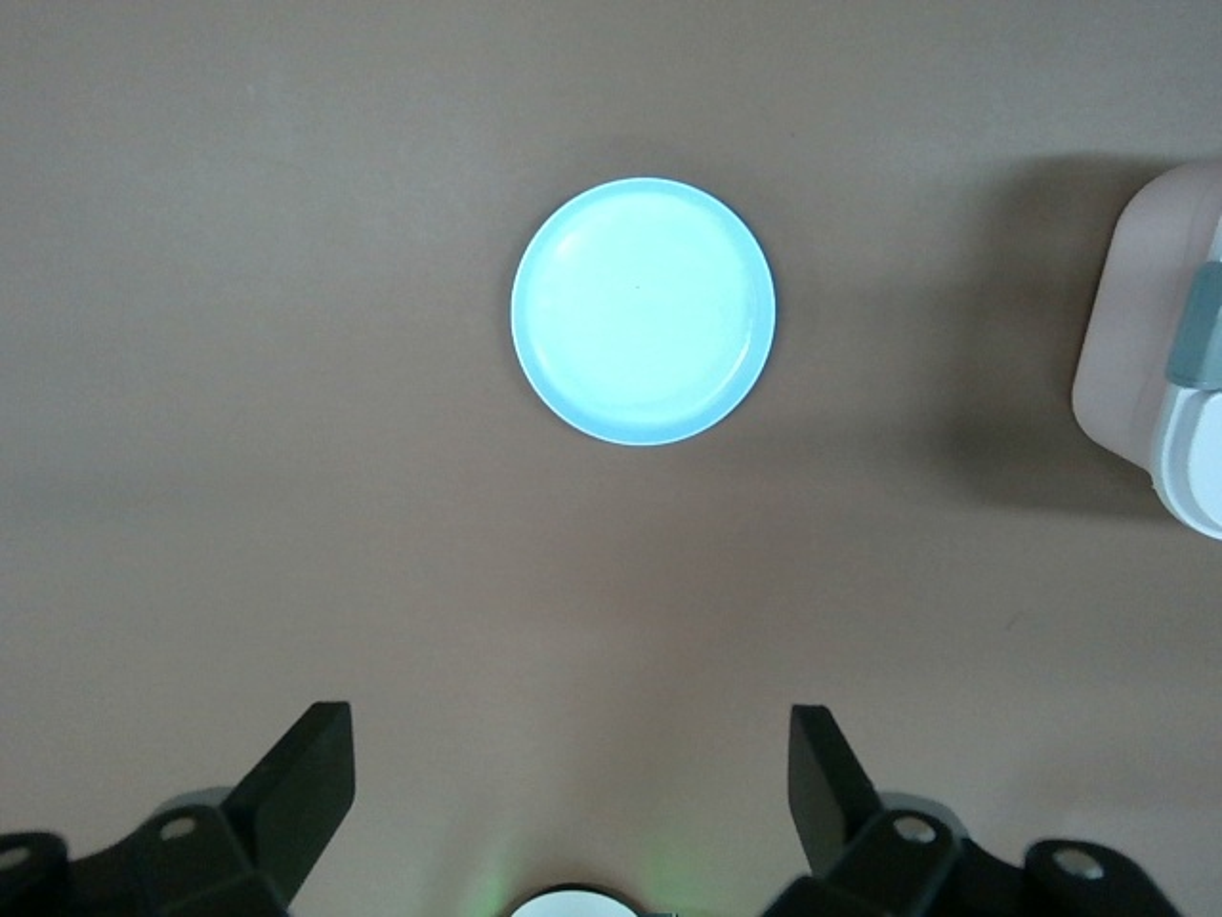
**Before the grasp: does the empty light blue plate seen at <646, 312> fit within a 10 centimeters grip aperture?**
no

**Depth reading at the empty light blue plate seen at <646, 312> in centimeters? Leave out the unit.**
53

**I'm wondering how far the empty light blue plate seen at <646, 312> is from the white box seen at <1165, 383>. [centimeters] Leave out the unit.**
32

